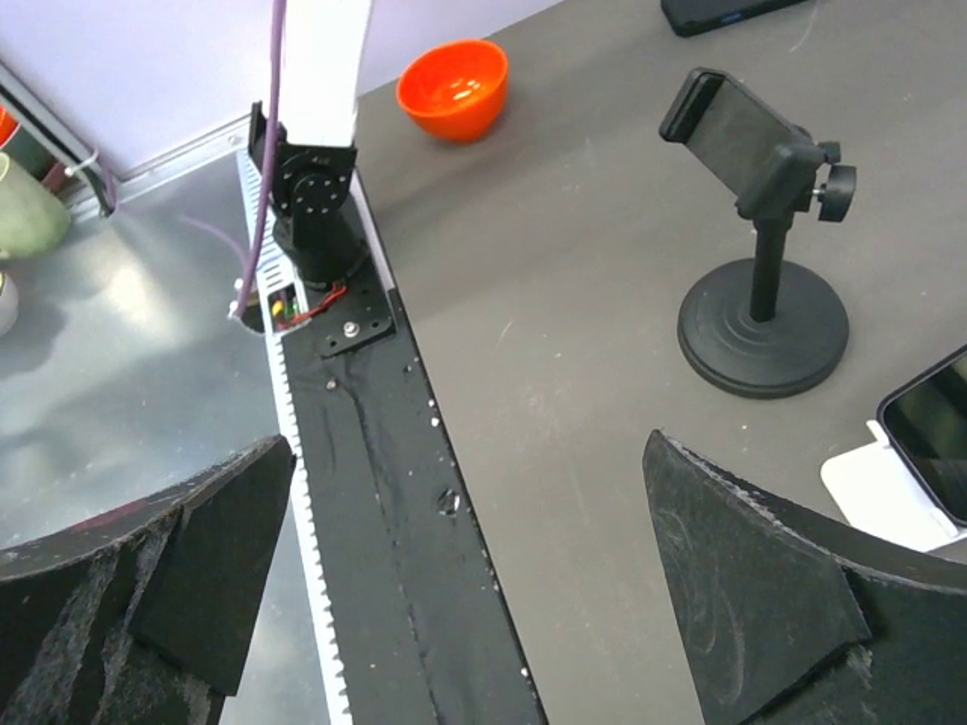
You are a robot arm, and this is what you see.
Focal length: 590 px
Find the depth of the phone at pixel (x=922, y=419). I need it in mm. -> ~301 millimetres
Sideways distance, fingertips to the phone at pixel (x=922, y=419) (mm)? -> right by 230 millimetres
